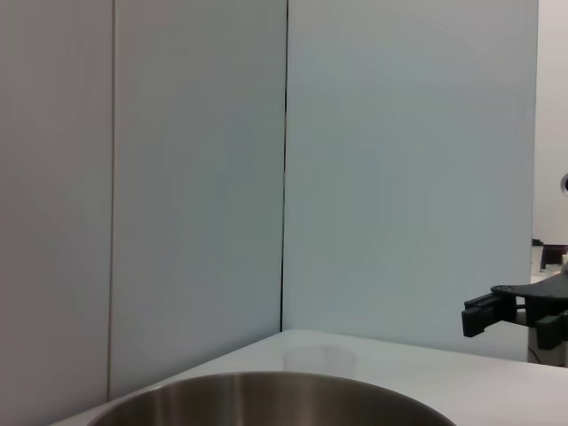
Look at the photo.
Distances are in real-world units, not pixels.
Prompt: How far is point (47, 148) away from point (437, 31)?
Response: Approximately 60.4 centimeters.

Prompt: How far is point (556, 382) away from point (462, 49)?
Response: Approximately 48.7 centimeters.

Prompt: How far is point (162, 138) away from point (520, 333)?
Response: Approximately 57.6 centimeters.

Prompt: I'm trying to tell which is farther from the camera, point (47, 148) or point (462, 49).
Response: Point (462, 49).

Prompt: Out of point (520, 333) and point (292, 22), which one is the farther away?
Response: Point (292, 22).

Prompt: distance from camera to point (556, 382)?
Response: Approximately 69.0 centimeters.

